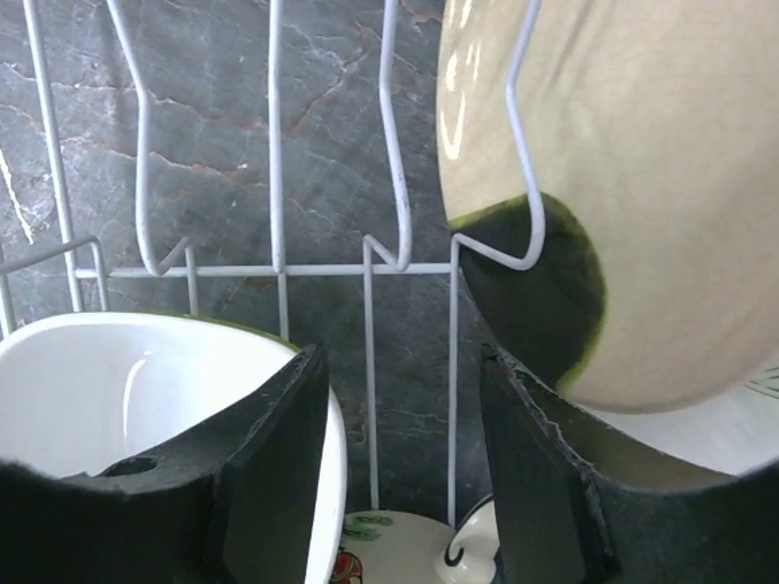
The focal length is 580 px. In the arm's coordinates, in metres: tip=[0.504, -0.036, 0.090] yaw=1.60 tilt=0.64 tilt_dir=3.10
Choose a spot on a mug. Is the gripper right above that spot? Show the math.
Mug: at (414, 565)
Going straight down, the gripper lands at: (394, 285)
Error right in the image ≈ 0.005 m
Error up in the image ≈ -0.085 m
Image right, in the arm's axes = (cos(yaw), sin(yaw)) = (cos(1.60), sin(1.60)) = (-0.029, 1.000)
Image up, in the arm's axes = (-sin(yaw), cos(yaw)) = (-1.000, -0.029)
Move = error right × image right + error up × image up = 0.005 × (-0.029, 1.000) + (-0.085) × (-1.000, -0.029) = (0.085, 0.007) m
Target = tip + move = (0.504, -0.036) + (0.085, 0.007) = (0.589, -0.029) m
Length of the move = √(0.085² + 0.007²) = 0.085 m
Lined up (within 0.02 m)? 0.085 ≥ 0.02, so no
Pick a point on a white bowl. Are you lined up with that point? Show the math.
White bowl: at (50, 396)
Going straight down, the gripper lands at: (394, 285)
Error right in the image ≈ -0.108 m
Error up in the image ≈ -0.022 m
Image right, in the arm's axes = (cos(yaw), sin(yaw)) = (cos(1.60), sin(1.60)) = (-0.029, 1.000)
Image up, in the arm's axes = (-sin(yaw), cos(yaw)) = (-1.000, -0.029)
Move = error right × image right + error up × image up = -0.108 × (-0.029, 1.000) + (-0.022) × (-1.000, -0.029) = (0.025, -0.107) m
Target = tip + move = (0.504, -0.036) + (0.025, -0.107) = (0.529, -0.143) m
Length of the move = √(0.025² + (-0.107)²) = 0.110 m
Lined up (within 0.02 m)? 0.110 ≥ 0.02, so no
